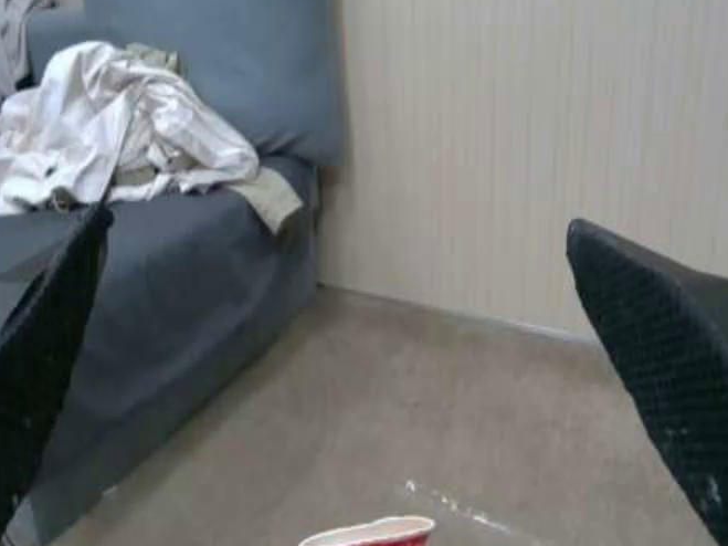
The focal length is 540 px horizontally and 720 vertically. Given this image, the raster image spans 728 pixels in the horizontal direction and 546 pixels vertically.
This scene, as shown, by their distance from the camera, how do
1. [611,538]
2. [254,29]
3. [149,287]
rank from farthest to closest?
[254,29] → [149,287] → [611,538]

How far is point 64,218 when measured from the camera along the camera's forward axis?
873 millimetres

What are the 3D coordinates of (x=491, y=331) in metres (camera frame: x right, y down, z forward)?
(0.244, 0.086, 1.106)

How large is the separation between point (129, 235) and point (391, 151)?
0.54m

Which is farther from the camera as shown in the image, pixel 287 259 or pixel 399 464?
pixel 287 259

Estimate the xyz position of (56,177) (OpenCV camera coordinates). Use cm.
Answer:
(-54.8, -12.7, 89.8)

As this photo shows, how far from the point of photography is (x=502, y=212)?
3.462 ft

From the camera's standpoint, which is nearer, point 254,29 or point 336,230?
point 254,29

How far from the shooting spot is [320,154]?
3.560ft

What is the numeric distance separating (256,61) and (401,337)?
1.639 feet

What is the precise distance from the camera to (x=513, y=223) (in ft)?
3.45

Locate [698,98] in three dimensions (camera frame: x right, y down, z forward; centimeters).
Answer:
(50.4, -20.0, 87.5)

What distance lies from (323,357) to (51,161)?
0.58 metres

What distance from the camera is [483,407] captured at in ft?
3.03

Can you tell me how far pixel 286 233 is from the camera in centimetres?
101.8

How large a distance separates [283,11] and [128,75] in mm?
306

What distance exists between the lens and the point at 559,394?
3.095 feet

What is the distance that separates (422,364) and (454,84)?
39.6 cm

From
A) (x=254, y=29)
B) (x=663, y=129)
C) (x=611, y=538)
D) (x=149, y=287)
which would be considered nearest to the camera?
(x=611, y=538)

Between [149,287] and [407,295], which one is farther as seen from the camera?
[407,295]

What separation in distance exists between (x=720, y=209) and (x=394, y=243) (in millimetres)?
559

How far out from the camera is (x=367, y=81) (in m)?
1.10

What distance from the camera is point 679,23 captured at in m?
0.86
